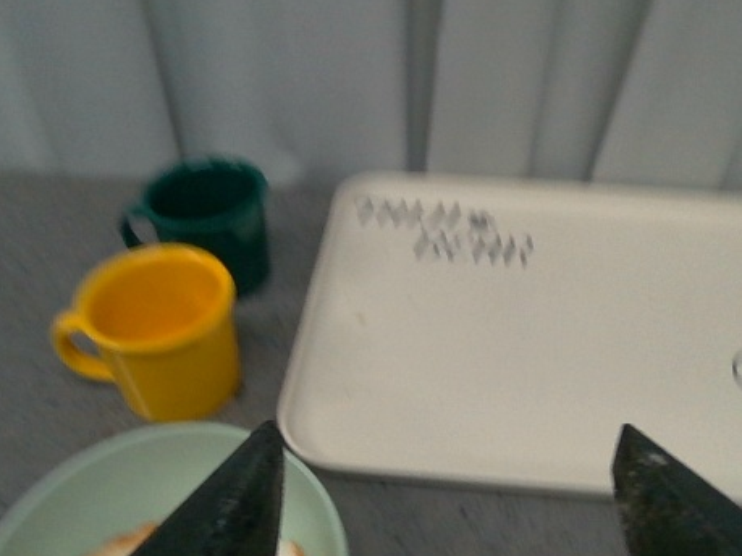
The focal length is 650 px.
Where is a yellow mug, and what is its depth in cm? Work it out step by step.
Location: (152, 307)
Edges: (87, 275), (239, 378)
Apparent size = sqrt((239 - 87)^2 + (378 - 275)^2) = 184 px
True size: about 9.6 cm
Depth = focal length * true size / apparent size = 650 * 9.6 / 184 = 33.9 cm
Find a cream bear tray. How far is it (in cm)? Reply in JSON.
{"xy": [490, 324], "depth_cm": 41.6}
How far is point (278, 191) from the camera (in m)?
0.535
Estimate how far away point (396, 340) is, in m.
0.404
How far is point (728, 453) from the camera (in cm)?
34.7
